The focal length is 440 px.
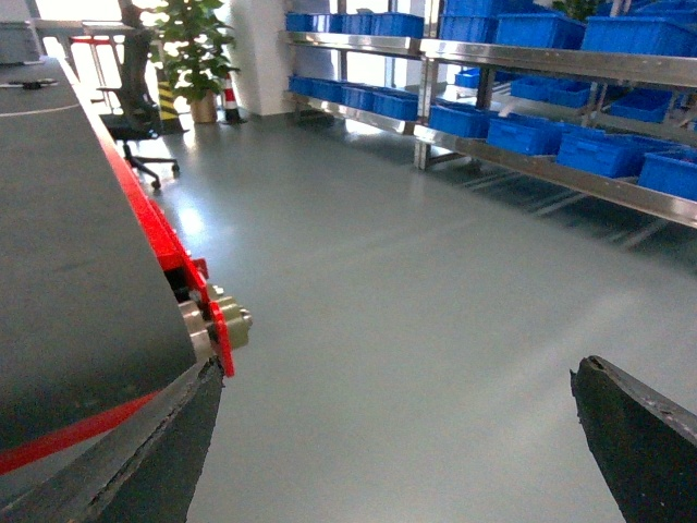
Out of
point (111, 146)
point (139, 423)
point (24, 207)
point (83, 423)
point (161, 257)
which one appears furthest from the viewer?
point (111, 146)

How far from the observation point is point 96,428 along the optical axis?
0.390m

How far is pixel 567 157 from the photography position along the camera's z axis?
234.6 centimetres

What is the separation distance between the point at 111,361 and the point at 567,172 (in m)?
2.394

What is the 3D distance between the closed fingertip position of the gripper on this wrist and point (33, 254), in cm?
67.0

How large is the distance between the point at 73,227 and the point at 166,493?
0.725 m

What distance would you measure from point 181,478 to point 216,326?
42.4 centimetres

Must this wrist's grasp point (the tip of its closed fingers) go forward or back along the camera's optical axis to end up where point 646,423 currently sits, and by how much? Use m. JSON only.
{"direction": "back", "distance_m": 0.021}

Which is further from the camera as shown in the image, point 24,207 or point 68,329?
point 24,207

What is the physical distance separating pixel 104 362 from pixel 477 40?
2700mm

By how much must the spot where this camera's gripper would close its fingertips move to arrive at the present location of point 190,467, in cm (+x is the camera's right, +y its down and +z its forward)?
(-4.2, 1.6, -1.5)

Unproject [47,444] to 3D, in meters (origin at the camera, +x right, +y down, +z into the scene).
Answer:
(-0.298, 0.167, 0.421)

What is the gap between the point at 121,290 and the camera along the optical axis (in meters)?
0.519

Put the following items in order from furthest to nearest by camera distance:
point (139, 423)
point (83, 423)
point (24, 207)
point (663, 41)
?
1. point (663, 41)
2. point (24, 207)
3. point (83, 423)
4. point (139, 423)

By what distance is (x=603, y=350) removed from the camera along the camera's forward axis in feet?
5.297

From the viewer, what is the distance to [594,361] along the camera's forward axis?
133mm

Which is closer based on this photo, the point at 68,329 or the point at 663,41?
the point at 68,329

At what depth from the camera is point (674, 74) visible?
1804mm

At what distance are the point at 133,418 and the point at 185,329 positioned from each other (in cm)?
42.9

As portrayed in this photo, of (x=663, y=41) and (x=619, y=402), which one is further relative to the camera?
(x=663, y=41)

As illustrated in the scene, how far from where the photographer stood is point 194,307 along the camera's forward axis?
0.504m

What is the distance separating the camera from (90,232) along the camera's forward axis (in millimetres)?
654

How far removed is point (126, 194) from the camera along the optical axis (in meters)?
0.795

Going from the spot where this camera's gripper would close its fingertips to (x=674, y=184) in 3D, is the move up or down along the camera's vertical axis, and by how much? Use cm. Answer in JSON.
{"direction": "up", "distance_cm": 41.5}

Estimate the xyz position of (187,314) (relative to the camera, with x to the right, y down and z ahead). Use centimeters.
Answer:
(-19.0, 4.9, 49.4)

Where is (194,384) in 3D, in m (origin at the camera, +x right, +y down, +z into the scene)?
(-0.032, 0.022, 0.086)

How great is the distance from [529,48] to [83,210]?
2308mm
